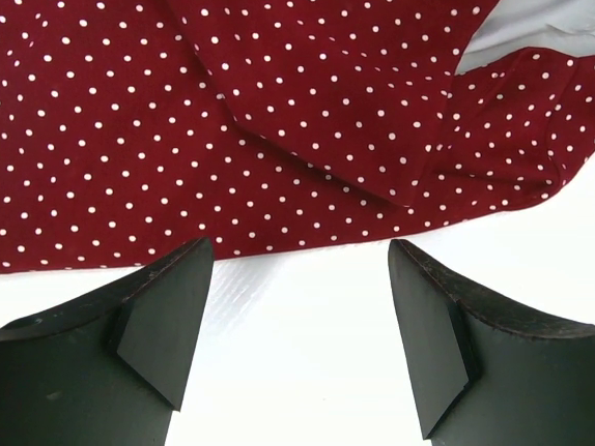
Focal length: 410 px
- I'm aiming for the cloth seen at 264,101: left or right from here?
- left
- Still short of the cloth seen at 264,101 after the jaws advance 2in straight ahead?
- yep
